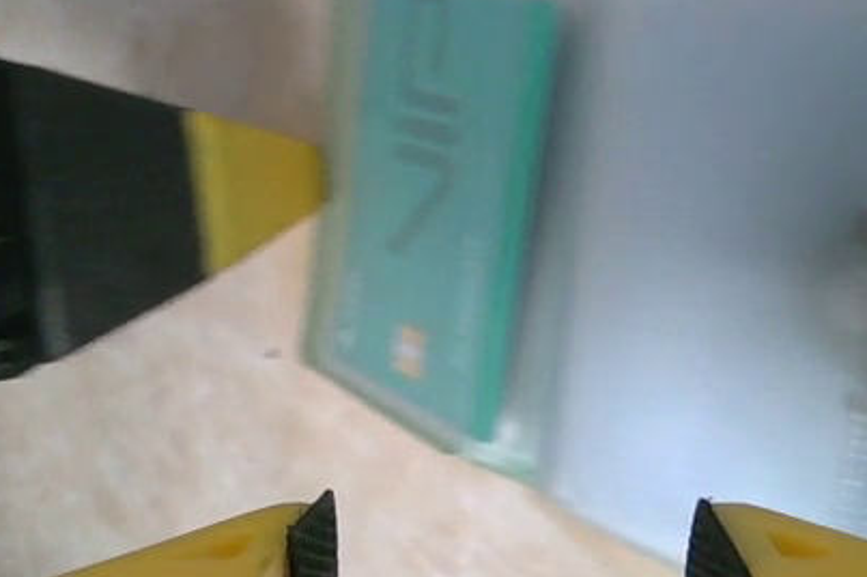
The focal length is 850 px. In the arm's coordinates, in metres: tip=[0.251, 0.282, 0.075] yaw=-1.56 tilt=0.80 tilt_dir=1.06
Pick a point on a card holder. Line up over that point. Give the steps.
Card holder: pixel (721, 240)
Going straight down, the gripper lands at: (738, 426)
Error right in the picture ≈ -0.004 m
Error up in the picture ≈ 0.029 m
Picture right, in the arm's axes = (cos(yaw), sin(yaw)) = (cos(-1.56), sin(-1.56)) = (0.011, -1.000)
Picture up, in the arm's axes = (-sin(yaw), cos(yaw)) = (1.000, 0.011)
Move = error right * picture right + error up * picture up = -0.004 * (0.011, -1.000) + 0.029 * (1.000, 0.011) = (0.029, 0.004) m
Goal = tip + move = (0.251, 0.282) + (0.029, 0.004) = (0.280, 0.286) m
Length of the move = sqrt(0.029^2 + 0.004^2) = 0.029 m
Lined up to begin with (within 0.02 m)? 0.029 >= 0.02, so no
